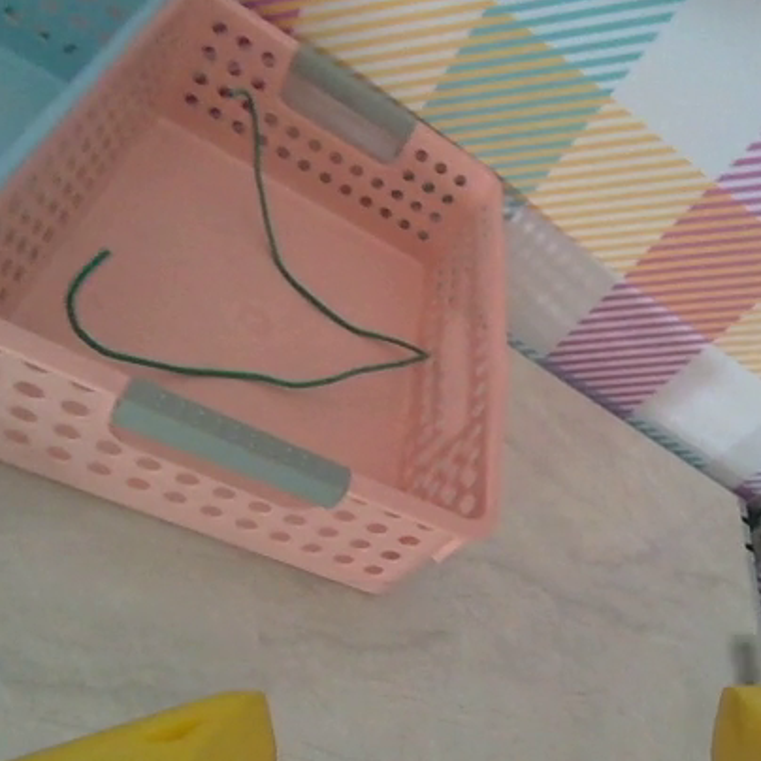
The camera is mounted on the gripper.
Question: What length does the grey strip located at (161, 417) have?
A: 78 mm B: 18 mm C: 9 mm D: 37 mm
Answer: A

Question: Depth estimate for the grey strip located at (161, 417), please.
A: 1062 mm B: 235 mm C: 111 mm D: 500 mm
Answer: B

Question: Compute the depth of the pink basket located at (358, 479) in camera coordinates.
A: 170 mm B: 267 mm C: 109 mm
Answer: B

